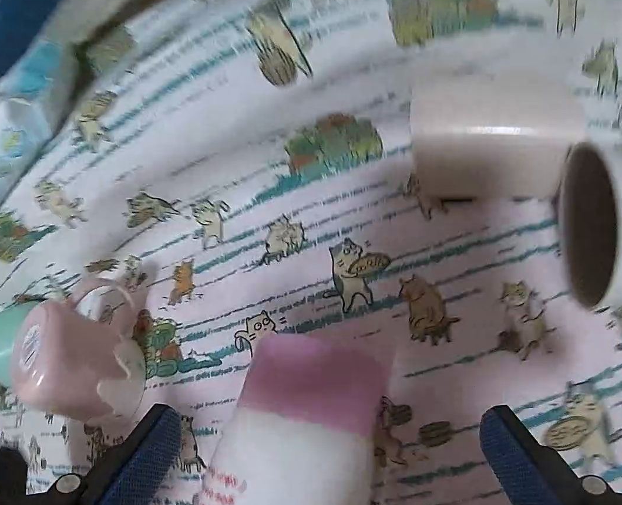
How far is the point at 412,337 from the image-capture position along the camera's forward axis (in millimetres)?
190

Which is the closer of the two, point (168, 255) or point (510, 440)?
point (510, 440)

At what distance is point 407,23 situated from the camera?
0.585 feet

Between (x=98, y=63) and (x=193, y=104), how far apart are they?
149 mm

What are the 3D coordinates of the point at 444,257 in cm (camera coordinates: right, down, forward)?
(8.0, 0.2, 20.8)

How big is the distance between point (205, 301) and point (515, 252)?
0.218 m

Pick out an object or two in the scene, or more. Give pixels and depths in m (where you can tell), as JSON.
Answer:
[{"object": "beige cup", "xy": [496, 148], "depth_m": 0.174}, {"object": "whole pink-and-white cup", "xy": [293, 471]}, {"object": "pink cup", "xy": [67, 368], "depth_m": 0.190}]

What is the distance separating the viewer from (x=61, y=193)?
226 millimetres

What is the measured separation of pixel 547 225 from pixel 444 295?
83mm

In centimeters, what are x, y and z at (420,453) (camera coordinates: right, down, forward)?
(5.5, 9.9, 15.5)

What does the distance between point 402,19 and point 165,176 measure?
18.8 cm

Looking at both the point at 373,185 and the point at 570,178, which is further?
the point at 373,185

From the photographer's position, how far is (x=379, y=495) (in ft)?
0.494

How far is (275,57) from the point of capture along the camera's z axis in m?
0.189

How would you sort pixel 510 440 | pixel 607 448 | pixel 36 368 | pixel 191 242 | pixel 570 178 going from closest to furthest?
pixel 510 440, pixel 607 448, pixel 570 178, pixel 36 368, pixel 191 242

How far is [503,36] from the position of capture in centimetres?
18.4

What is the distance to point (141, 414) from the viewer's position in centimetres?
23.7

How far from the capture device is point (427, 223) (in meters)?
0.225
